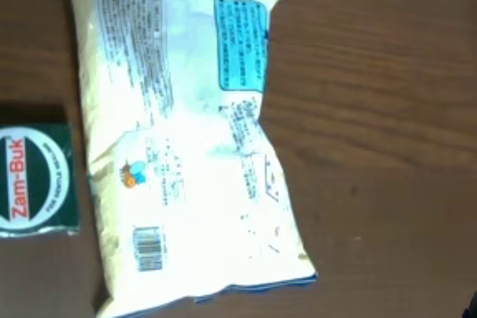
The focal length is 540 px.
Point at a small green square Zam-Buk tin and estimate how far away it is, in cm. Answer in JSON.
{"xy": [17, 158], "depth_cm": 29.5}
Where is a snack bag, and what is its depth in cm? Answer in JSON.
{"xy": [201, 239], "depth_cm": 30.5}
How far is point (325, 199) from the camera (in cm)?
38.7
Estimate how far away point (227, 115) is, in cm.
30.0
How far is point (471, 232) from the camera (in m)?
0.428
